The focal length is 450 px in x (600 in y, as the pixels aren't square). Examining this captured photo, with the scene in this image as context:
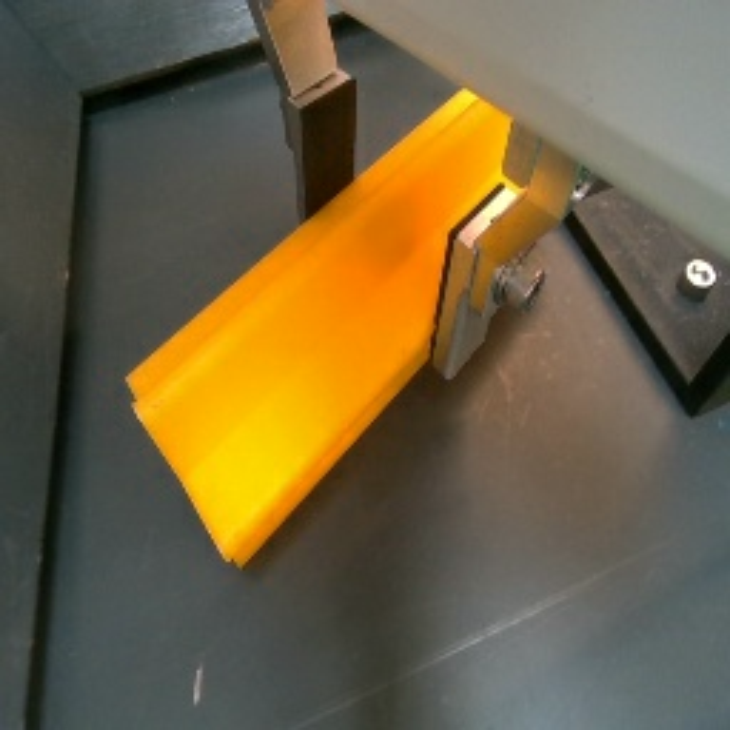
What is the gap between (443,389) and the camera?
15.8 centimetres

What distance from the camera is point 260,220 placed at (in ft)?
0.662

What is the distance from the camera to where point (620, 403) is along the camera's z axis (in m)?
0.151

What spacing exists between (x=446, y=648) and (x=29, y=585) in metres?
0.120

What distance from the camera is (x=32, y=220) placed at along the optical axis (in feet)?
0.601

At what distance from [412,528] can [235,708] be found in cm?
6.2

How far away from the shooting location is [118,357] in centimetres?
17.3

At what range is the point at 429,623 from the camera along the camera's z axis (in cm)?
12.6

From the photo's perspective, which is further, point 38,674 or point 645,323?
point 645,323

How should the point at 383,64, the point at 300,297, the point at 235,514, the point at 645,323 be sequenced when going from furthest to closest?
the point at 383,64, the point at 645,323, the point at 300,297, the point at 235,514

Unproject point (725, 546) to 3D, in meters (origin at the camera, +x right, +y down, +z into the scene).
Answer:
(0.108, 0.039, 0.130)

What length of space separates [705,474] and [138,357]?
0.654ft

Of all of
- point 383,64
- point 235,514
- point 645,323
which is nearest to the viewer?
point 235,514

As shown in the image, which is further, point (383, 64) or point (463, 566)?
point (383, 64)

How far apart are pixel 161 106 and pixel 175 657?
0.217 m

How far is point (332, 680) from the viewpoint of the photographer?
0.122 meters

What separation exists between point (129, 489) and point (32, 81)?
6.86 inches

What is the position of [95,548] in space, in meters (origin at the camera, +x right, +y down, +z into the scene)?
(-0.083, 0.043, 0.141)

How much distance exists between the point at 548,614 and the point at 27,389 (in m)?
0.176

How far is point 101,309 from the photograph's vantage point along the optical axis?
0.185 metres

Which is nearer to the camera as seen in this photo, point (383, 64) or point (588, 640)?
point (588, 640)

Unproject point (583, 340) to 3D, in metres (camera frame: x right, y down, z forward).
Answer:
(0.083, -0.008, 0.163)

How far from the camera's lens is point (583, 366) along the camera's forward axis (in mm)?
159
